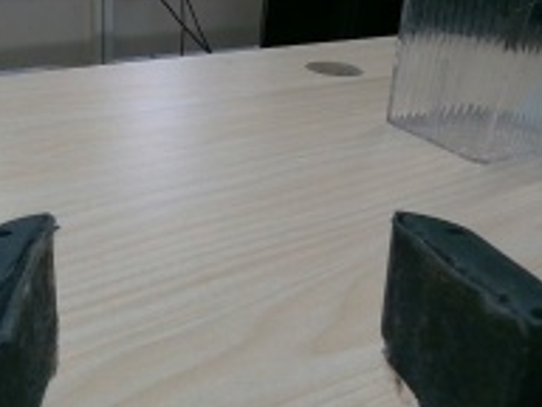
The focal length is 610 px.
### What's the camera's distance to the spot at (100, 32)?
I'd estimate 162.0 cm.

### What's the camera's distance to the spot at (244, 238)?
I'd estimate 26.4 cm.

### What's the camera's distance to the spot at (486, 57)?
I'd estimate 35.2 cm.

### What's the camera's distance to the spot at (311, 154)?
I'd estimate 36.2 cm.

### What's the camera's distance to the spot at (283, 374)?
I'd estimate 19.3 cm.

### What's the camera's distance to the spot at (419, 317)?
I'd estimate 9.6 cm.

